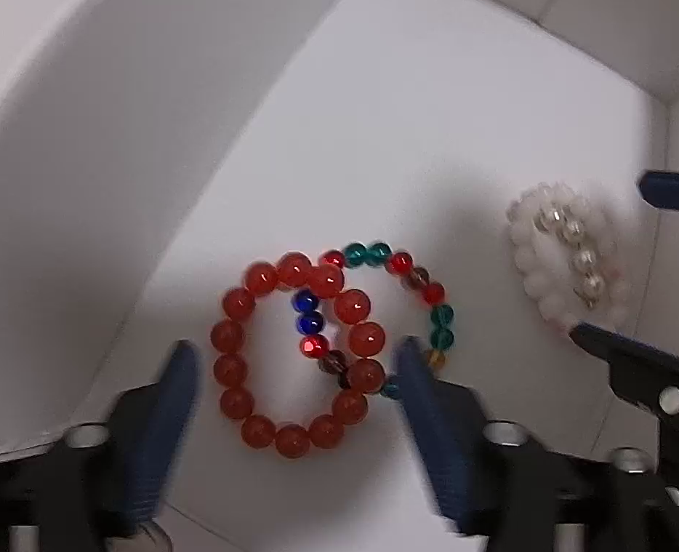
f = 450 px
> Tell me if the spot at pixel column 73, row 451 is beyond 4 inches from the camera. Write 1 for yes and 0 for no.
0
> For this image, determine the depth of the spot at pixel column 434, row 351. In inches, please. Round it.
Relative to the camera, the spot at pixel column 434, row 351 sits at a depth of 7 inches.
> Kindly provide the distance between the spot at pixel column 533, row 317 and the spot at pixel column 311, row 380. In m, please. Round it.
Measured point to point, the spot at pixel column 533, row 317 and the spot at pixel column 311, row 380 are 0.10 metres apart.
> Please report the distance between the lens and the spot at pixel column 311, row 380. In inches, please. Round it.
From the lens, the spot at pixel column 311, row 380 is about 7 inches away.
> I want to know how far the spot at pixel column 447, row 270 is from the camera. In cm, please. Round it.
The distance between the lens and the spot at pixel column 447, row 270 is 19 centimetres.
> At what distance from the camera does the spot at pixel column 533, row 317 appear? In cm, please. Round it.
The spot at pixel column 533, row 317 is at a depth of 19 centimetres.
